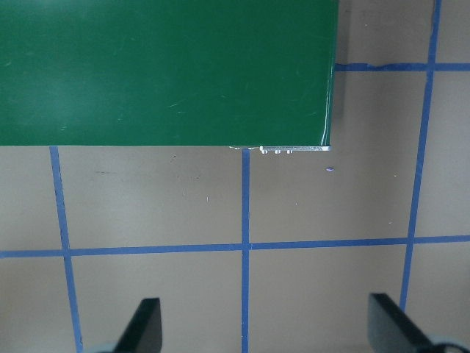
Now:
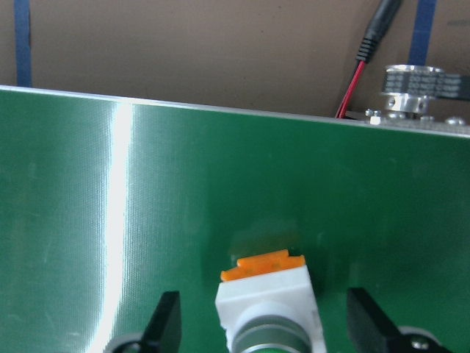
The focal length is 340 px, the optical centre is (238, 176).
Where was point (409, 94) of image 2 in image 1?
out of view
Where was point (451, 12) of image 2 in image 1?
out of view
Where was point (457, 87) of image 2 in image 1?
out of view
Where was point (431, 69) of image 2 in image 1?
out of view
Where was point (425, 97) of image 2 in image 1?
out of view
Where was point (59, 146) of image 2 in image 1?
[72, 23]
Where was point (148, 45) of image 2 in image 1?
out of view
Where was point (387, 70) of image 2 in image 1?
out of view
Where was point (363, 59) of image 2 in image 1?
out of view
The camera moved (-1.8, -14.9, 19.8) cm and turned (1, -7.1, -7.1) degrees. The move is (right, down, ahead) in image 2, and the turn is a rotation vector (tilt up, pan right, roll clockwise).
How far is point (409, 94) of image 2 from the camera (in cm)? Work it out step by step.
In image 1: out of view, so can't triangulate
Depth ≈ 16.4 cm
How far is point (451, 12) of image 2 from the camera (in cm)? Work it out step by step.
In image 1: out of view, so can't triangulate
Depth ≈ 18.9 cm
